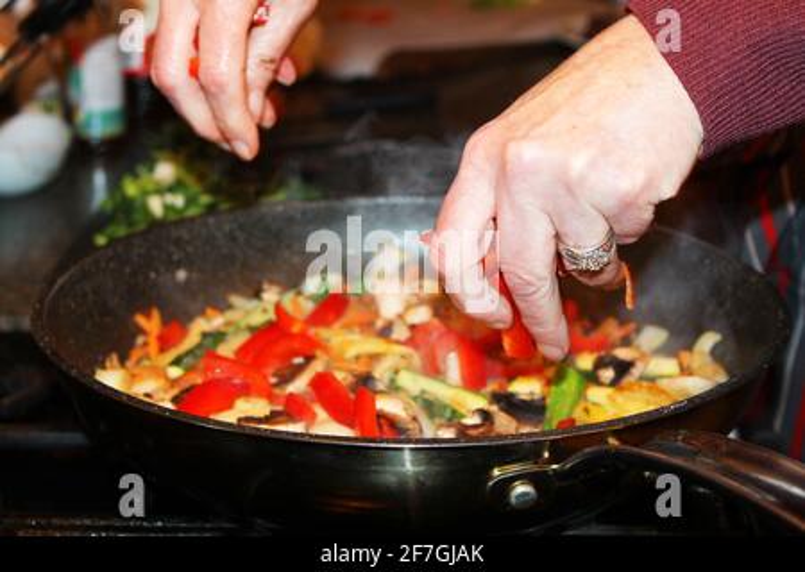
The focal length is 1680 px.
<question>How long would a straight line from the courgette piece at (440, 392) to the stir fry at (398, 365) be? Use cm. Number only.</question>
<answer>3.6</answer>
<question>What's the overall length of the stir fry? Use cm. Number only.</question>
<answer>25.6</answer>
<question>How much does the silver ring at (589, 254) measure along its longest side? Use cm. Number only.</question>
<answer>1.8</answer>
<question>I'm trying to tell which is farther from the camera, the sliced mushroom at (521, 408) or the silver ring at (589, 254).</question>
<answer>sliced mushroom</answer>
